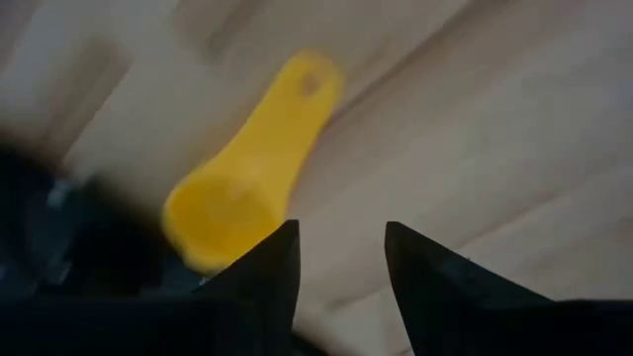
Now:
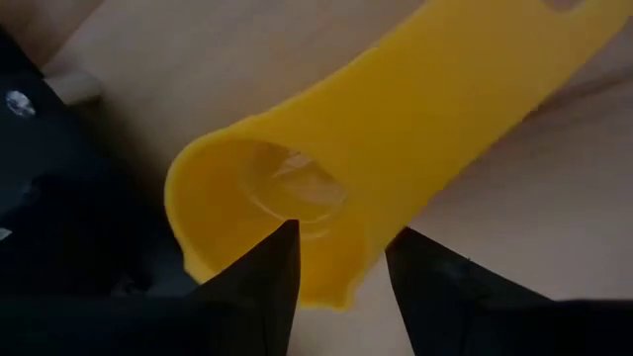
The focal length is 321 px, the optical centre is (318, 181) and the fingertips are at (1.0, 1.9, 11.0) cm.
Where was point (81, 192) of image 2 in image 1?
[103, 238]
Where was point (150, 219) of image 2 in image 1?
[152, 245]
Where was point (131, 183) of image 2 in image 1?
[133, 225]
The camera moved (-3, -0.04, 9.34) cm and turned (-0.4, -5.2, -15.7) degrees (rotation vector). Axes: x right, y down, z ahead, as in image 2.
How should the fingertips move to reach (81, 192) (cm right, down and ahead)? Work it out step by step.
Same point in image 1: (103, 238)
Lens distortion: small
Corrected for the turn = (103, 238) rotated by (0.4, 5.2, 15.7) degrees = (136, 180)
Disparity in x = 136 - 81 = 55 px
Pixels from centre = 136 - 318 = -182 px
Depth = (focal length · move right - pixels from centre · move ahead) / disparity = (321 · (-3) - (-182) · 9.34) / 55 = (-963 - (-1699.88)) / 55 = 736.88 / 55 = 13.4 cm
Right of the camera = (x - centre x) · depth / focal length = (81 - 318) · 13.4 / 321 = -9.9 cm
Down from the camera = (y - centre y) · depth / focal length = (192 - 181) · 13.4 / 321 = 0.5 cm
Offset = (right, down, depth) - fingertips = (-9.9, 0.5, 13.4) - (1.0, 1.9, 11.0) = (-10.9, -1.4, 2.4) cm
Between the fingers? no
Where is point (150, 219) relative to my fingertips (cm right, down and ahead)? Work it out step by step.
Same point in image 1: (152, 245)
Lens distortion: small
Corrected for the turn = (152, 245) rotated by (0.4, 5.2, 15.7) degrees = (177, 199)
Disparity in x = 177 - 150 = 27 px
Pixels from centre = 177 - 318 = -141 px
Depth = (focal length · move right - pixels from centre · move ahead) / disparity = (321 · (-3) - (-141) · 9.34) / 27 = (-963 - (-1316.94)) / 27 = 353.94 / 27 = 13.1 cm
Right of the camera = (x - centre x) · depth / focal length = (150 - 318) · 13.1 / 321 = -6.9 cm
Down from the camera = (y - centre y) · depth / focal length = (219 - 181) · 13.1 / 321 = 1.6 cm
Offset = (right, down, depth) - fingertips = (-6.9, 1.6, 13.1) - (1.0, 1.9, 11.0) = (-7.9, -0.3, 2.1) cm
Between the fingers? no
